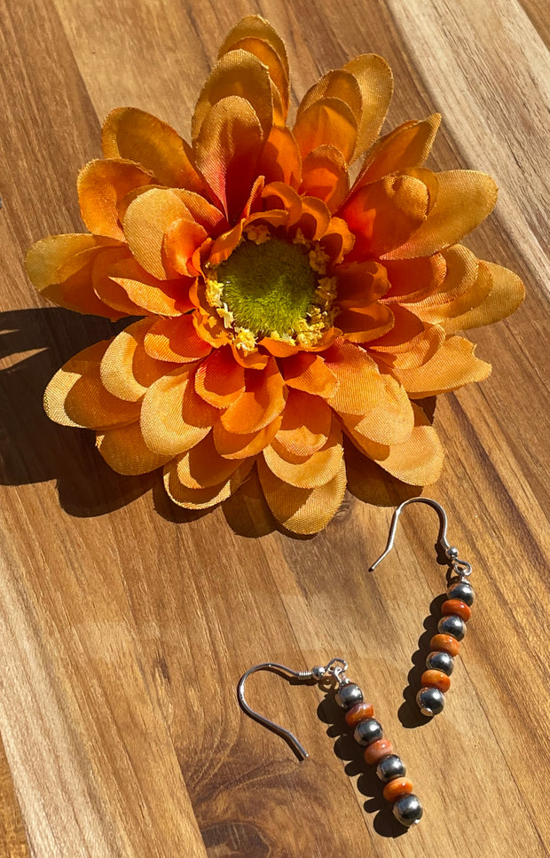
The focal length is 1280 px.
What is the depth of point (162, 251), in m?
0.20
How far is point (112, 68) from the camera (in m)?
0.24
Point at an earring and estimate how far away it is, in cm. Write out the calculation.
Pixel: (447, 620)
Endpoints: (435, 501), (442, 709)
Size in pixels = sqrt((442 - 435)^2 + (709 - 501)^2) = 208 px
Actual size: about 3.5 cm
Distance = focal length * actual size / size in pixels = 1280 * 3.5 / 208 = 21.5 cm
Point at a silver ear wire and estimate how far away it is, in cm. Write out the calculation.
Pixel: (299, 674)
Endpoints: (250, 717), (343, 659)
Size in pixels = sqrt((343 - 250)^2 + (717 - 659)^2) = 110 px
Actual size: about 1.8 cm
Distance = focal length * actual size / size in pixels = 1280 * 1.8 / 110 = 20.9 cm
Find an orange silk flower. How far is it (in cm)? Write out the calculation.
Pixel: (271, 286)
Endpoints: (172, 499), (378, 59)
Size in pixels = sqrt((378 - 172)^2 + (499 - 59)^2) = 486 px
Actual size: about 7.8 cm
Distance = focal length * actual size / size in pixels = 1280 * 7.8 / 486 = 20.5 cm
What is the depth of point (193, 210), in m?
0.20
